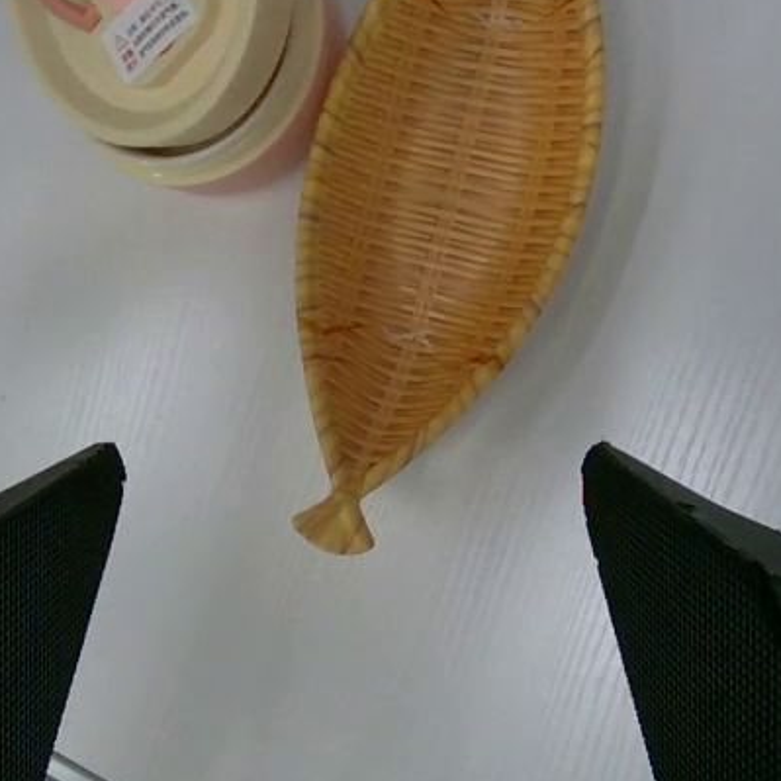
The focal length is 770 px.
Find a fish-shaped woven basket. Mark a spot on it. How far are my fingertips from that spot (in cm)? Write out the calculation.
Where the fingertips would meet: pixel (346, 459), depth ~ 14.9 cm
Fish-shaped woven basket: pixel (459, 128), depth ~ 31.0 cm
Ahead = object depth - fingertip depth = 31.0 - 14.9 = 16.1 cm
Right of the fingertips ~ 4.1 cm
Down from the fingertips ~ -11.2 cm
Straight-line distance = sqrt(ahead**2 + right**2 + down**2) = sqrt(16.1**2 + 4.1**2 + (-11.2)**2) = 20.0 cm
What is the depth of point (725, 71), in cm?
29.0
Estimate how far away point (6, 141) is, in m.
0.38
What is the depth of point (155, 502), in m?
0.36
